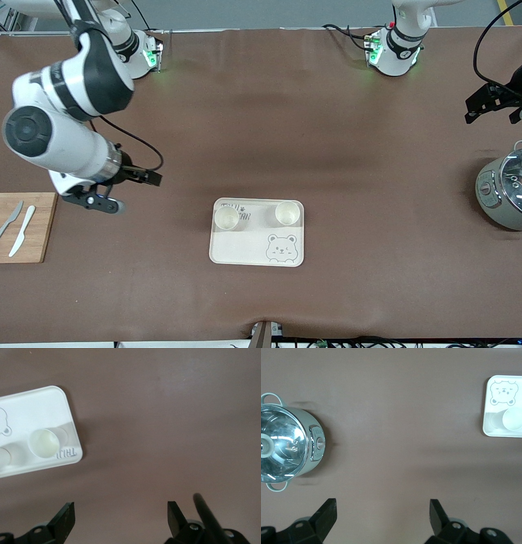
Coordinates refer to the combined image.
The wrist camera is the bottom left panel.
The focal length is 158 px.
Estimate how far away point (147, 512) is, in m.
0.527
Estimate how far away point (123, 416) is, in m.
0.443
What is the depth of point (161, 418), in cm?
44.4
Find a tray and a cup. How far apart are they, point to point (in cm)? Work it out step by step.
Tray: at (36, 409), depth ~ 43.5 cm
Cup: at (44, 442), depth ~ 43.0 cm
Difference in the image plane ~ 9.4 cm
Depth difference = 43.5 - 43.0 = 0.5 cm
Straight-line distance = sqrt(difference in the image plane**2 + depth difference**2) = sqrt(9.4**2 + 0.5**2) = 9.4 cm
